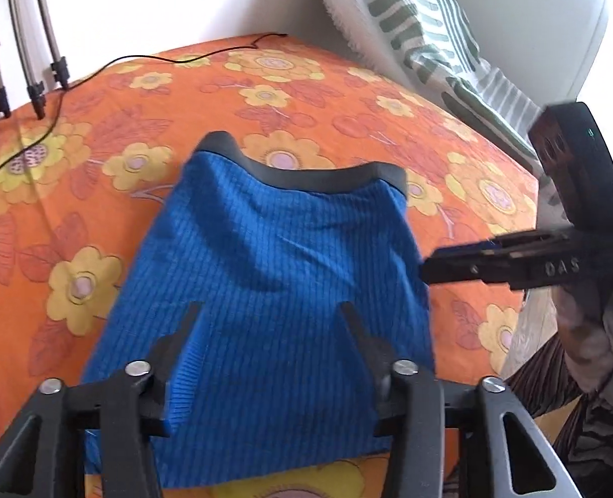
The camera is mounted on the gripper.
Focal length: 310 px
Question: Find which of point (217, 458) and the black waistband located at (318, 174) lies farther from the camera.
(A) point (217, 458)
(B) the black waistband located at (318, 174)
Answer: B

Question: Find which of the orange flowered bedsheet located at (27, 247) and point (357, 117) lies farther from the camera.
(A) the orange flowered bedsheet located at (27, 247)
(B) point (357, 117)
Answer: B

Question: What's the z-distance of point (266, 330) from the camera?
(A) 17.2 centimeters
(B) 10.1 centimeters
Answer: A

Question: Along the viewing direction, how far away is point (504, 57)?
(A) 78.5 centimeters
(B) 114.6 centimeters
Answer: A

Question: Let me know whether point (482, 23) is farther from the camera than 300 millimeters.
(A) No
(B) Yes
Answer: B

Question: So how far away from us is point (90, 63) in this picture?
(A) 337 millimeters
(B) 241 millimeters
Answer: A

